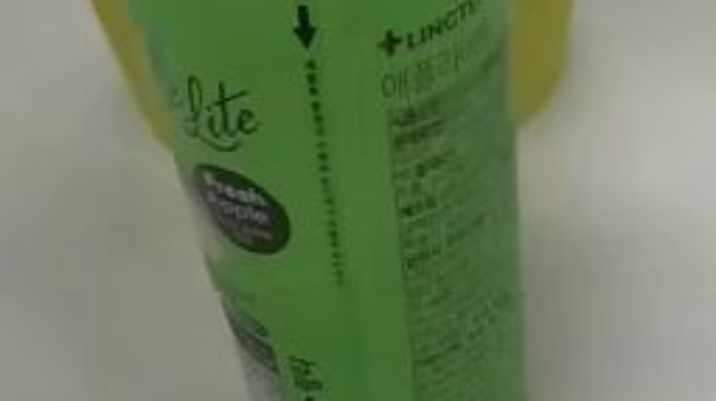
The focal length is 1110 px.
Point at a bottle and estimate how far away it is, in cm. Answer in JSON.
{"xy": [327, 60], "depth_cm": 15.6}
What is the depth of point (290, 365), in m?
0.21
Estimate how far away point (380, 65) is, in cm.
15.8
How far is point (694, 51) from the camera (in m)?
0.38
